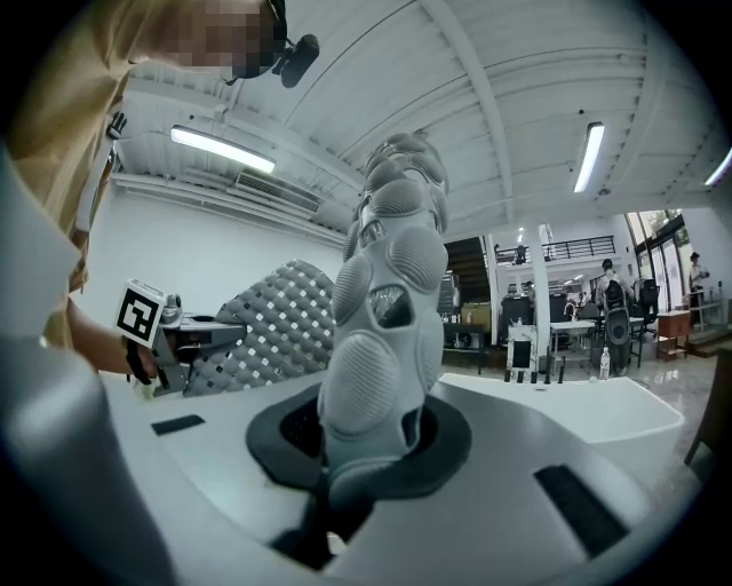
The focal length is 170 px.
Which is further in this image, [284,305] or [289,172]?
[289,172]

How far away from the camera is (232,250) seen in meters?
2.430

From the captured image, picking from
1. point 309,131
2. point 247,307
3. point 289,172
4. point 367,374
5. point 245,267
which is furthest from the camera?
point 245,267

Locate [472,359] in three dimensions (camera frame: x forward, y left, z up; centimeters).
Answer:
(238.0, -167.0, -115.9)

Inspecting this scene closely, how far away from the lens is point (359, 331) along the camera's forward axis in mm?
82

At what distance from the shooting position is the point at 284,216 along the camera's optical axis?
2.558 meters

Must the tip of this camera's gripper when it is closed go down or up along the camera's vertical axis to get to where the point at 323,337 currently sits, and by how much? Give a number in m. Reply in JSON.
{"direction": "down", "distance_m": 0.039}

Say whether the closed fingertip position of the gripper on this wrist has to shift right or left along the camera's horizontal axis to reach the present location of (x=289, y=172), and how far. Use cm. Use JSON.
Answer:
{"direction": "left", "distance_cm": 101.6}

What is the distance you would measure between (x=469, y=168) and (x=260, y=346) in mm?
3056

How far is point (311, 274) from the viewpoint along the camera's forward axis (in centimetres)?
34.5

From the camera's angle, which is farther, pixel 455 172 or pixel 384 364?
pixel 455 172

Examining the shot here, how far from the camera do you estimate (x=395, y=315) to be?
84 mm

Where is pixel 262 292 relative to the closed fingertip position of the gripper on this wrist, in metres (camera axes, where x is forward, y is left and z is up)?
(0.182, 0.185, 0.043)

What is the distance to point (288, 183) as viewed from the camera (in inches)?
81.33

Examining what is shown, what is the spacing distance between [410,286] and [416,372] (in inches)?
1.69

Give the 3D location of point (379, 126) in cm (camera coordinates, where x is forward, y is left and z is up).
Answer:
(142.7, -12.1, 168.5)

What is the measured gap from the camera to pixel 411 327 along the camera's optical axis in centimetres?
8.0

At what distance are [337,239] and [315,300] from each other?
3325 mm

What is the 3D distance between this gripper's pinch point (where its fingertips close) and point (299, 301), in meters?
0.238

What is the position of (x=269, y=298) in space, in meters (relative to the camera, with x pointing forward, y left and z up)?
(0.289, 0.178, -0.020)

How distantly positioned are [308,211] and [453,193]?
2.575m

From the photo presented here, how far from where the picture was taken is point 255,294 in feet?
0.922

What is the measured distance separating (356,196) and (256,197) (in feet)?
5.160

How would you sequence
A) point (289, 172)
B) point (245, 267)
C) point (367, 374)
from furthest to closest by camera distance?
1. point (245, 267)
2. point (289, 172)
3. point (367, 374)

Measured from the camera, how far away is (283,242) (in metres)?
3.020

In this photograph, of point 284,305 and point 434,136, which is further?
point 434,136

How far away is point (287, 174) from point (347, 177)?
812 mm
